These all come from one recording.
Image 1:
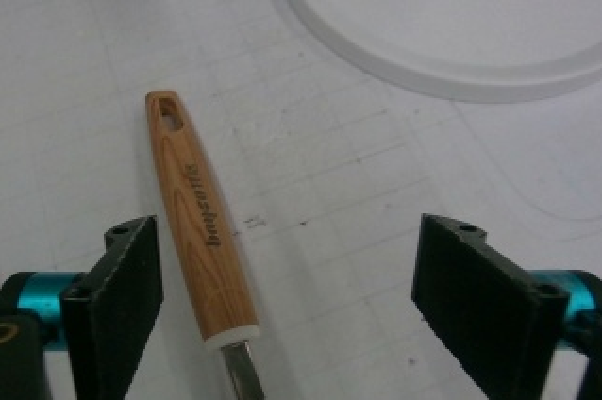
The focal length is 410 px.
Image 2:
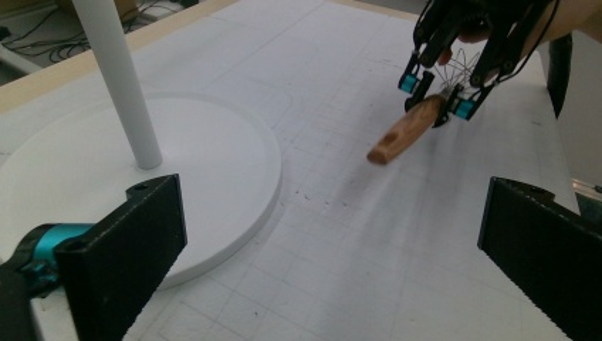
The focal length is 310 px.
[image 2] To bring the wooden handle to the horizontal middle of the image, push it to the left.
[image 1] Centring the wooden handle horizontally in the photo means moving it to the right.
